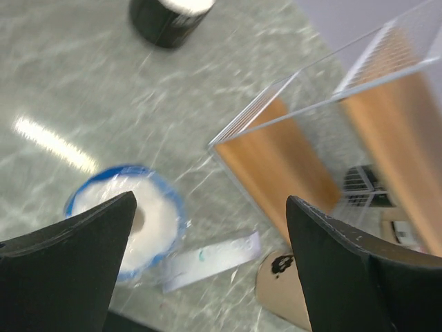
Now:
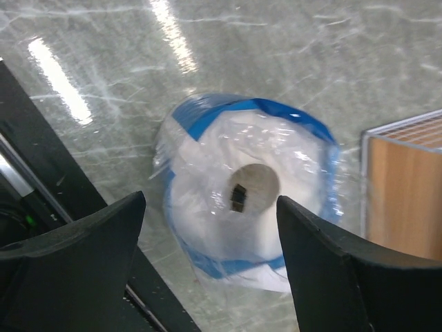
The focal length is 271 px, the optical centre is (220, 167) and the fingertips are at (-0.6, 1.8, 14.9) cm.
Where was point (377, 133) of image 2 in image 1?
[216, 140]
